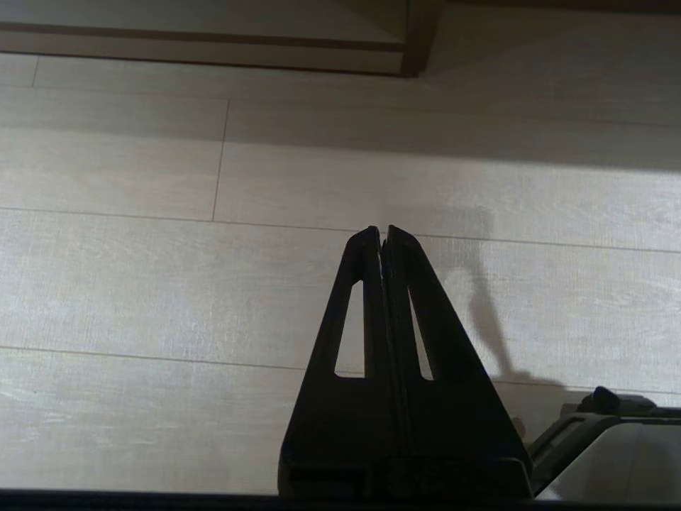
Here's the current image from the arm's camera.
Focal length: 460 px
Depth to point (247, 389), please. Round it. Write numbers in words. Sixty-two centimetres
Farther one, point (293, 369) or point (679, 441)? Point (293, 369)
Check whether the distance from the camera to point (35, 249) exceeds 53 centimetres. Yes
